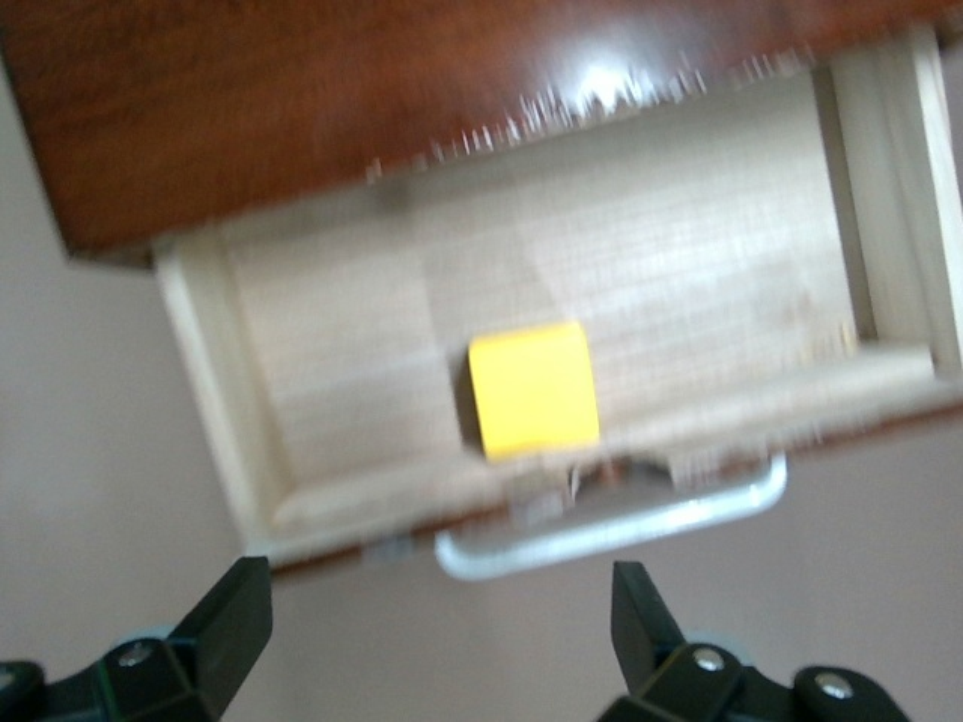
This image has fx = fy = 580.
the yellow block left or right of hand: Right
side offset from the jaws to the handle: Right: 0.085 m
the yellow block axial distance ahead of gripper: 0.093 m
